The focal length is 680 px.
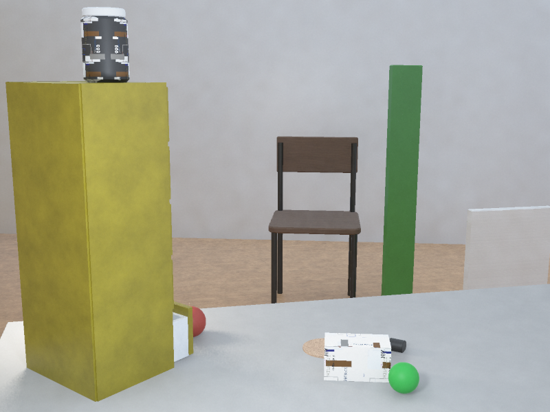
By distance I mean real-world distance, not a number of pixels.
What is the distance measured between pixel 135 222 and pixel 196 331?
362mm

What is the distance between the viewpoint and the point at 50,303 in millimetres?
1263

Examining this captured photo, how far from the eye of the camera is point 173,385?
128.1cm

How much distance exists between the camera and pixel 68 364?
1256 mm

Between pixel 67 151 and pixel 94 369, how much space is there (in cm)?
39.0

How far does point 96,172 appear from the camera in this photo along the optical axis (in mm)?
1153

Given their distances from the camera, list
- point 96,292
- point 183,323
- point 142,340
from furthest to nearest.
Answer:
point 183,323 > point 142,340 > point 96,292

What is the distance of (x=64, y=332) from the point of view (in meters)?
1.247

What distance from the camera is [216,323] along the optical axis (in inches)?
62.94

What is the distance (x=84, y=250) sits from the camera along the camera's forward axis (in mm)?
1168

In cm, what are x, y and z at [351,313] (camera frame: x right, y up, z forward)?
(18.8, -26.4, 166.5)

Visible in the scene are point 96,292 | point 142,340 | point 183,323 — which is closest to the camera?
point 96,292

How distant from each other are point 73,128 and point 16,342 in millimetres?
598

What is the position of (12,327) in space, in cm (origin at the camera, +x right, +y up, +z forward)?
(-60.6, -28.2, 156.5)

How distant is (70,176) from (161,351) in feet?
1.300

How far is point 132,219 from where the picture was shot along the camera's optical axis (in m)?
1.227

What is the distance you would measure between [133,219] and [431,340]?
71.6cm

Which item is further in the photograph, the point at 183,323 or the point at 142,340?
the point at 183,323

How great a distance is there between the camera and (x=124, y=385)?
1263mm

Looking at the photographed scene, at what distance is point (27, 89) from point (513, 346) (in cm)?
111.7

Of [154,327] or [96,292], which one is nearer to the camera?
[96,292]

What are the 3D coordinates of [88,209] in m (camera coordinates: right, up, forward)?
(-0.317, -0.006, 1.150)
